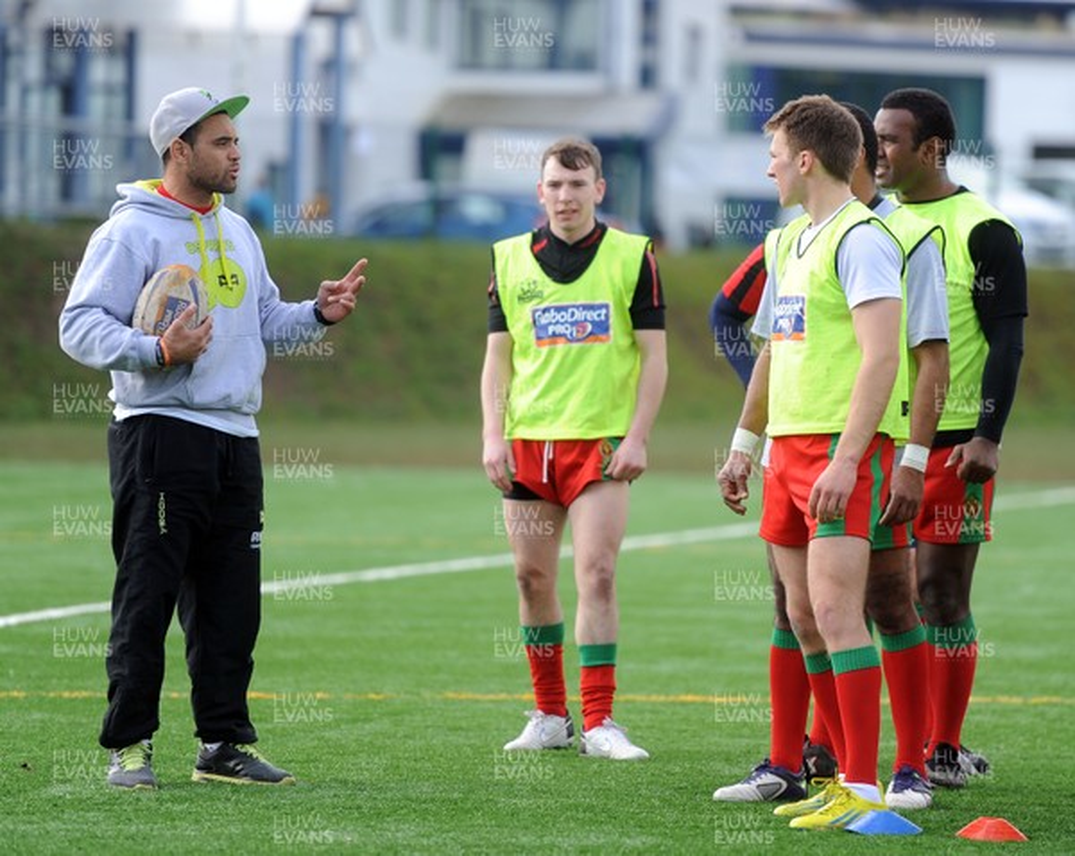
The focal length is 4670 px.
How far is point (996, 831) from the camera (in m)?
13.852
